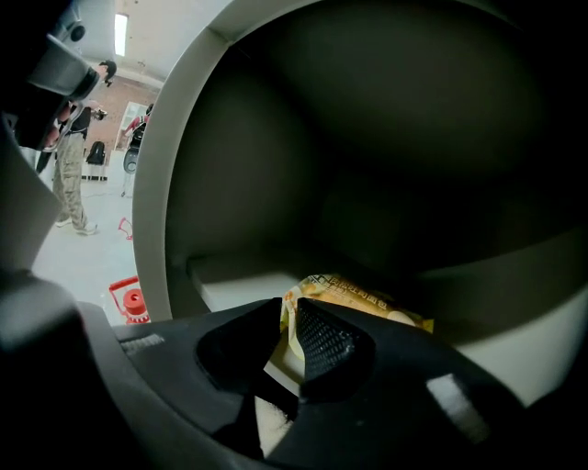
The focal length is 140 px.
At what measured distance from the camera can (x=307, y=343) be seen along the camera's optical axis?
0.275 feet

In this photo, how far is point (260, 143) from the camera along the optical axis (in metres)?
0.149

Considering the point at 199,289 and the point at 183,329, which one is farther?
the point at 199,289

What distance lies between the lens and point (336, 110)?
0.136 m

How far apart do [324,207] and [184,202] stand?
1.020ft

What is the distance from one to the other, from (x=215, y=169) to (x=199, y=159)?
0.019 m

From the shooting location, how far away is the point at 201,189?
124mm

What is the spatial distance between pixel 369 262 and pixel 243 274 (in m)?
0.311

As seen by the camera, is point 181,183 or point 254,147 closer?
point 181,183

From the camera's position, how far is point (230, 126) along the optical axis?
0.375 feet

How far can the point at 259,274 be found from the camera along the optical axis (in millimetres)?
169

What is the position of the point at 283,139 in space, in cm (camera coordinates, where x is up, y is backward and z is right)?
(12.7, -17.0, -1.1)

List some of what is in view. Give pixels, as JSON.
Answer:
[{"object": "yellow packet", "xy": [354, 296]}]

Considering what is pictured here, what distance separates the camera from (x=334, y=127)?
0.574 feet

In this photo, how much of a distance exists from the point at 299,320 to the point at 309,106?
242mm

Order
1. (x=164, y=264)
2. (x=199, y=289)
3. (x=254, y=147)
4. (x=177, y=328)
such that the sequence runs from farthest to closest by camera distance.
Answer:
(x=254, y=147)
(x=199, y=289)
(x=164, y=264)
(x=177, y=328)

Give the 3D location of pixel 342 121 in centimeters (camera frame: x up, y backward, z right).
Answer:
(15.0, -15.4, 7.0)

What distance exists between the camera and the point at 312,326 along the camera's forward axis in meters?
0.079
